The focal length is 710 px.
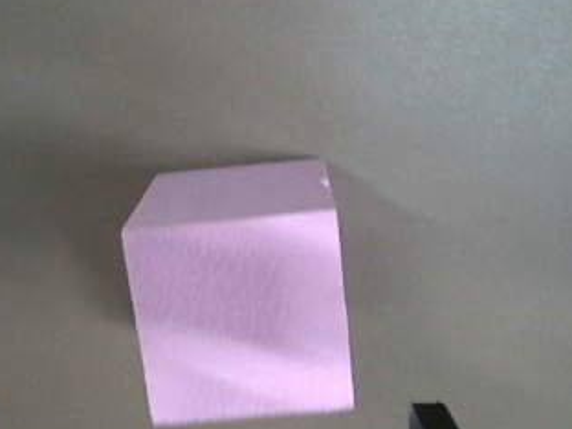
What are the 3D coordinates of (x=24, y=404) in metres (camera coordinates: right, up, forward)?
(-0.100, -0.072, 0.271)

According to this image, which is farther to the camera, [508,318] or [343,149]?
[508,318]

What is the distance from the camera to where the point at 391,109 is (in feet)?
0.785

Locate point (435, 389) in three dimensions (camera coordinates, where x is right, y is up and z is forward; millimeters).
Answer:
(55, -64, 272)

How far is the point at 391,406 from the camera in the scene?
27.4 cm

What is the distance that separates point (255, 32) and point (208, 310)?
0.095 m

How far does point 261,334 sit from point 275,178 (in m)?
0.052

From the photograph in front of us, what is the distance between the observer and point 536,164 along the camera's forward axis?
246 mm

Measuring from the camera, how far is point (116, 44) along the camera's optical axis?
230 millimetres

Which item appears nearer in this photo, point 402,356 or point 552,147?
point 552,147

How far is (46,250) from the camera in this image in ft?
0.826

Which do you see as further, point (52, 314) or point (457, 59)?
point (52, 314)

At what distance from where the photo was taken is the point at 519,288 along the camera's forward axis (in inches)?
10.25

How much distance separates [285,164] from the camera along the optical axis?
0.240 m

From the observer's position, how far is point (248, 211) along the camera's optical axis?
192 mm

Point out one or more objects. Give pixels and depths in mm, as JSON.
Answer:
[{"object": "pink block", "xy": [235, 290], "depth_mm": 190}]

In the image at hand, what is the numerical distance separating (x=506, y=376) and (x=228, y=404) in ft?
0.395

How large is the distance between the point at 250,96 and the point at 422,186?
6.7cm
